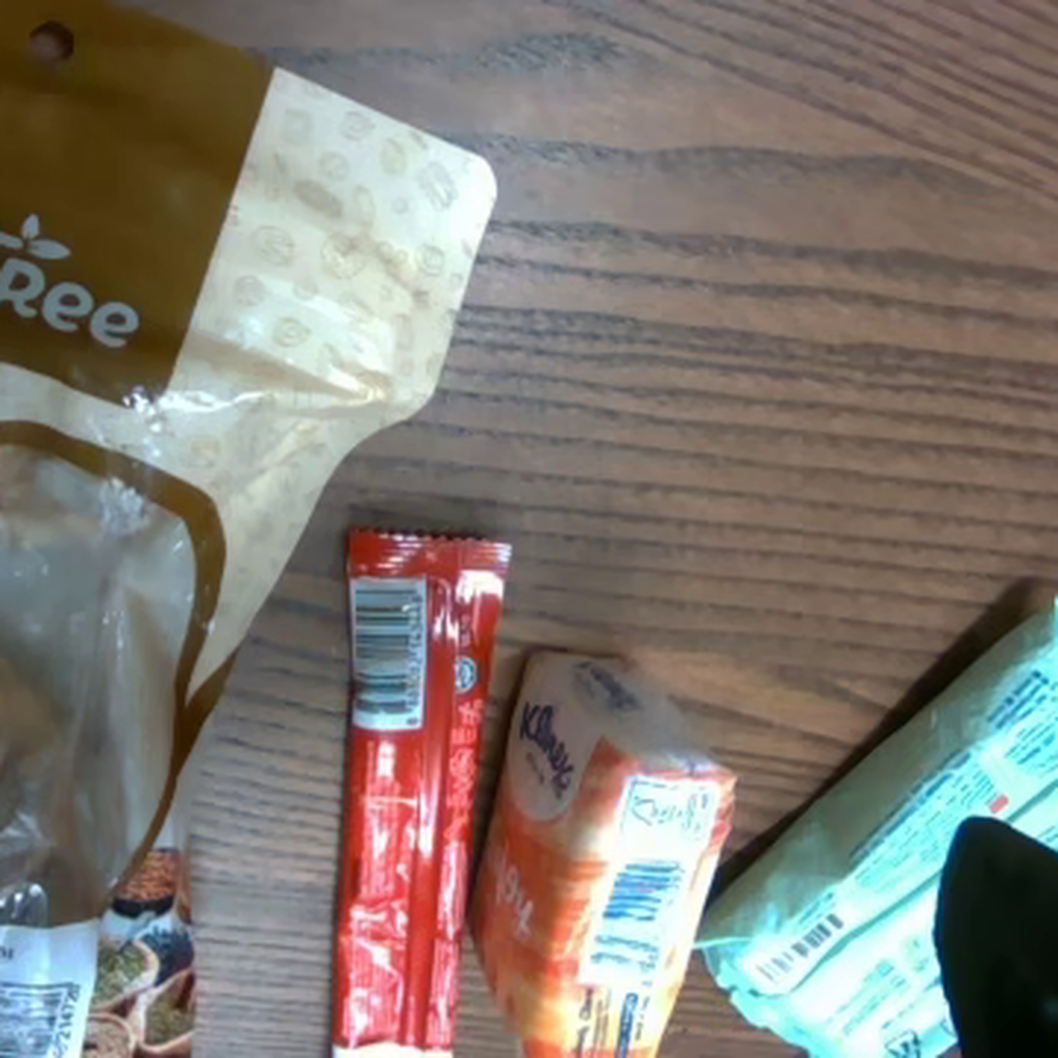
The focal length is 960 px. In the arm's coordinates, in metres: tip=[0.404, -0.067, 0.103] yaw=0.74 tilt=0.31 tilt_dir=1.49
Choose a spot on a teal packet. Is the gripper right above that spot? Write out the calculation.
Teal packet: pixel (1035, 750)
Spot straight below the gripper: (303, 568)
Error right in the picture: about 0.169 m
Error up in the picture: about -0.048 m
Picture right, in the arm's axes = (cos(yaw), sin(yaw)) = (cos(0.74), sin(0.74)) = (0.738, 0.674)
Picture up, in the arm's axes = (-sin(yaw), cos(yaw)) = (-0.674, 0.738)
Move = error right * picture right + error up * picture up = 0.169 * (0.738, 0.674) + (-0.048) * (-0.674, 0.738) = (0.157, 0.078) m
Goal = tip + move = (0.404, -0.067) + (0.157, 0.078) = (0.561, 0.011) m
Distance to move = sqrt(0.157^2 + 0.078^2) = 0.175 m
Lined up (within 0.02 m)? 0.175 >= 0.02, so no
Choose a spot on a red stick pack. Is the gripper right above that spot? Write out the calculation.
Red stick pack: pixel (421, 577)
Spot straight below the gripper: (303, 568)
Error right in the picture: about 0.023 m
Error up in the picture: about 0.000 m
Picture right, in the arm's axes = (cos(yaw), sin(yaw)) = (cos(0.74), sin(0.74)) = (0.738, 0.674)
Picture up, in the arm's axes = (-sin(yaw), cos(yaw)) = (-0.674, 0.738)
Move = error right * picture right + error up * picture up = 0.023 * (0.738, 0.674) + 0.000 * (-0.674, 0.738) = (0.017, 0.016) m
Goal = tip + move = (0.404, -0.067) + (0.017, 0.016) = (0.421, -0.051) m
Distance to move = sqrt(0.017^2 + 0.016^2) = 0.023 m
Lined up (within 0.02 m)? 0.023 >= 0.02, so no
